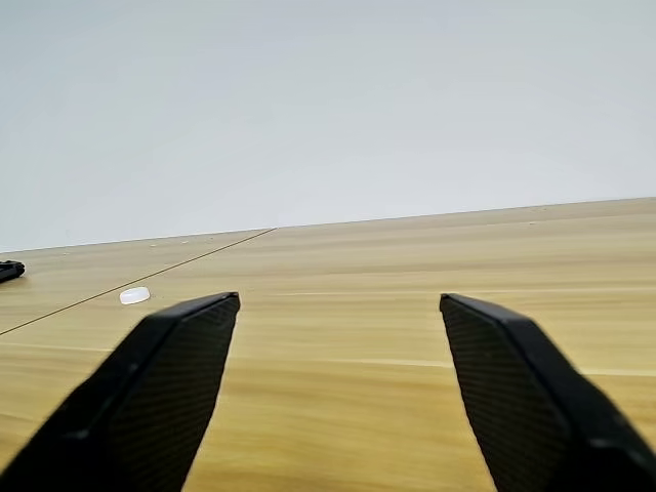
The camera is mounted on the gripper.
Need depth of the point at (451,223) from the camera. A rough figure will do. The point at (451,223) is at a depth of 49 centimetres.
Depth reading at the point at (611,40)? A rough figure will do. In camera coordinates, the point at (611,40) has a depth of 44 centimetres.
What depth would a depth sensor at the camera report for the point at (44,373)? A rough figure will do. The depth at the point at (44,373) is 21 centimetres.
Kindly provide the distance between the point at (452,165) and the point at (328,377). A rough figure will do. The straight-line distance between the point at (452,165) and the point at (328,377) is 48 centimetres.
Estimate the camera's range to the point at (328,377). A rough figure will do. From the lens, the point at (328,377) is about 17 centimetres away.
